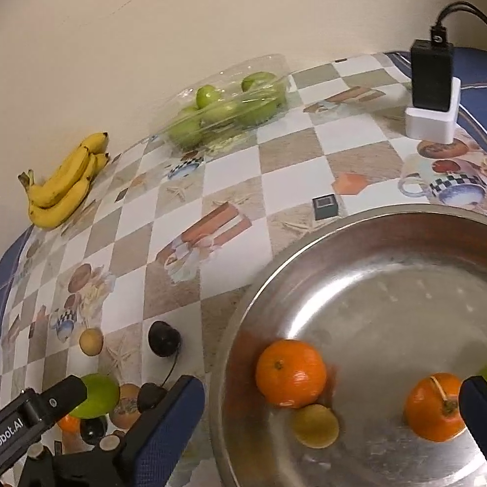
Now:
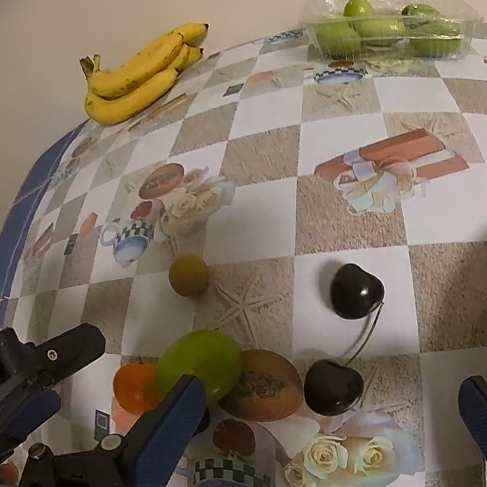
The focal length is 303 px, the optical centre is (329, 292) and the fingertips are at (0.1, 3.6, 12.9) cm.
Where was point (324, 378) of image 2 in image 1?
[143, 394]
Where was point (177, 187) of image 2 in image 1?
[87, 282]
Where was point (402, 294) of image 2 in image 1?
[195, 335]
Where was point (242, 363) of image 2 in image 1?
[118, 393]
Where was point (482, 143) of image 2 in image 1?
[268, 199]
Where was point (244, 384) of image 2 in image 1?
[121, 406]
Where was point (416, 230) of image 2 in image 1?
[206, 288]
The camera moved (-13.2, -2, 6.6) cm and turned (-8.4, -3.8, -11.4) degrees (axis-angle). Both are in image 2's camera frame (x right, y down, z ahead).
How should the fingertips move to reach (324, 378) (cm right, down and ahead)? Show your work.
In image 1: (143, 394)
Lens distortion: too large to triangulate
Depth ~ 13.5 cm
Right of the camera ~ -0.2 cm
Down from the camera ~ 4.0 cm
From the fingertips = (right, down, depth) - fingertips = (-0.2, 4.0, 13.5) - (0.1, 3.6, 12.9) = (-0.3, 0.4, 0.6) cm
Is that point where the fingertips would close? yes
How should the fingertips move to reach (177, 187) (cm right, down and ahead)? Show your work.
In image 1: (87, 282)
Lens distortion: too large to triangulate
Depth ~ 22.5 cm
Right of the camera ~ -13.0 cm
Down from the camera ~ -9.0 cm
From the fingertips = (right, down, depth) - fingertips = (-13.0, -9.0, 22.5) - (0.1, 3.6, 12.9) = (-13.1, -12.6, 9.6) cm
Is that point where the fingertips would close? no
